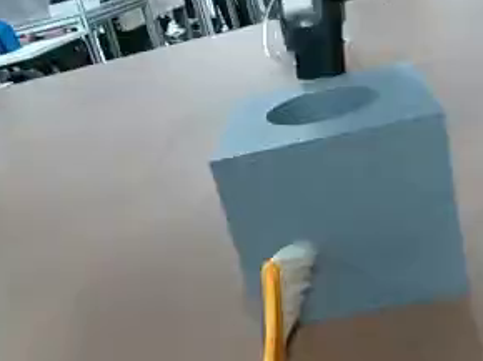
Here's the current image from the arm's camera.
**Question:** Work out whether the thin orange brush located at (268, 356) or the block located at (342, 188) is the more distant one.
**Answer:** block

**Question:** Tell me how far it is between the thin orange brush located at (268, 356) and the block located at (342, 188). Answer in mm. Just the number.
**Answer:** 99

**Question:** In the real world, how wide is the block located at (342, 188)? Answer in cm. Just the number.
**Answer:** 8.8

